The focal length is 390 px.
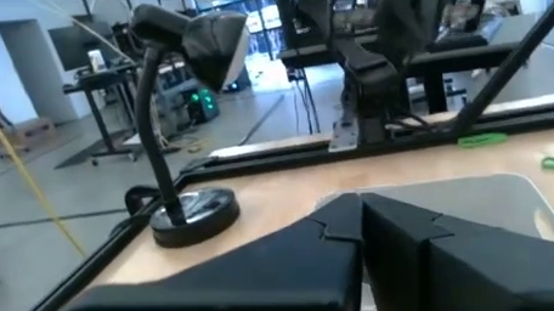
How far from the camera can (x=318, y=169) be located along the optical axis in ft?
2.23

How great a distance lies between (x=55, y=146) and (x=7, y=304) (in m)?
3.63

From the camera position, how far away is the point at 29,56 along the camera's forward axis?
548.6cm

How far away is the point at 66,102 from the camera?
5692mm

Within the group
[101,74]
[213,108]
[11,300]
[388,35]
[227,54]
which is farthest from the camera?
[213,108]

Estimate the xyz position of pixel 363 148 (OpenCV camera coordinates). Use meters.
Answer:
(0.151, -0.012, 0.669)

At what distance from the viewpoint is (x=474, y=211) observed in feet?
1.18

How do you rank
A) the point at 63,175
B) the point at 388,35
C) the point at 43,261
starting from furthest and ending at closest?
the point at 63,175 → the point at 43,261 → the point at 388,35

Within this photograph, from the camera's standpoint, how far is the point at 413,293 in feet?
0.20

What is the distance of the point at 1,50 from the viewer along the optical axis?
17.654 feet

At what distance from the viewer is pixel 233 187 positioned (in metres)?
0.70

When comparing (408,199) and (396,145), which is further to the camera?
(396,145)

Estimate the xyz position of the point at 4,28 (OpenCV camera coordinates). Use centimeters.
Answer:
(-348.8, -164.3, 536.0)

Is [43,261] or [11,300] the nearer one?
[11,300]

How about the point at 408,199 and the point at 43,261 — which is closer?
the point at 408,199

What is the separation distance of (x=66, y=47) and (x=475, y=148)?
436.1 cm

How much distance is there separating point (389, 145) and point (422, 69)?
0.52 metres

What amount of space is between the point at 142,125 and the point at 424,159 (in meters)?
0.43

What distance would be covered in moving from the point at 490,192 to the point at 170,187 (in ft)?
1.43

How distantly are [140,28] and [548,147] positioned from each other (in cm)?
60.4

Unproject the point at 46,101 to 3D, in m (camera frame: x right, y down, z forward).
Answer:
(-3.130, -0.749, 5.695)

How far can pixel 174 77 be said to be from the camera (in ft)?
16.41

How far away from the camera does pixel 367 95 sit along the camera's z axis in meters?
0.64
